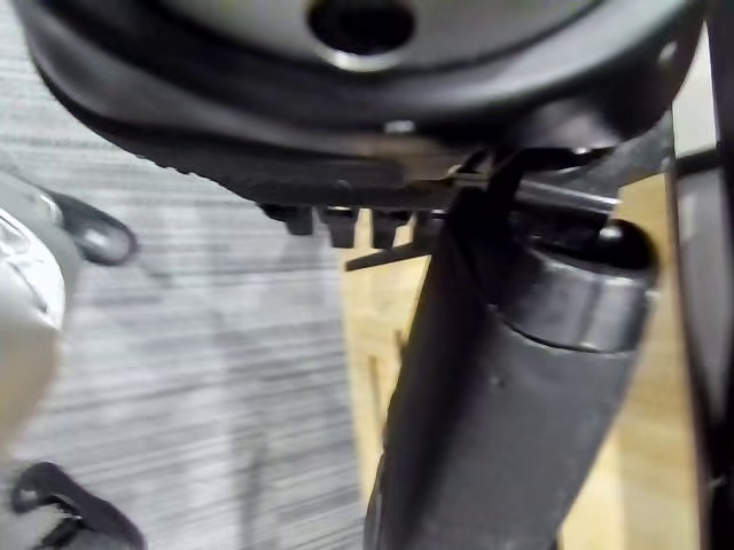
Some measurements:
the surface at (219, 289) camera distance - 0.564 m
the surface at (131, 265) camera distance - 0.516 m
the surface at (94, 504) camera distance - 0.492 m
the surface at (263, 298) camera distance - 0.590 m
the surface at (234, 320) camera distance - 0.575 m
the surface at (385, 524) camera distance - 0.068 m
